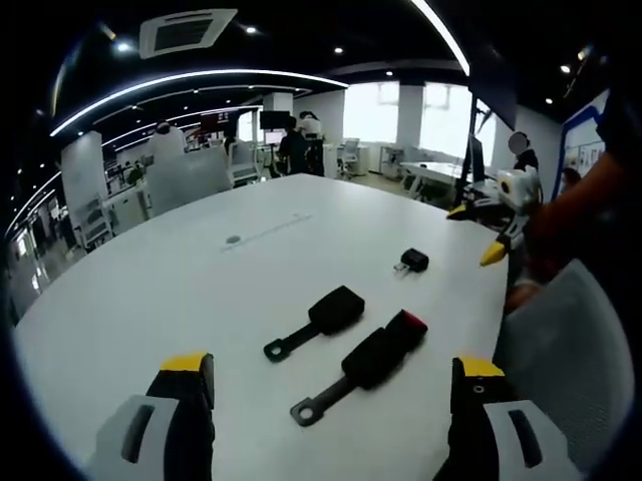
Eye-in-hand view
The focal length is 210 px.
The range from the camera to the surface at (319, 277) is 0.404 m.
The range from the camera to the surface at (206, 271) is 0.412 m.
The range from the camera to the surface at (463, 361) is 0.086 m.
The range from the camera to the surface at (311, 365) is 0.249 m.
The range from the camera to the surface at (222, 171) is 0.979 m.
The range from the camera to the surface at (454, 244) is 0.519 m.
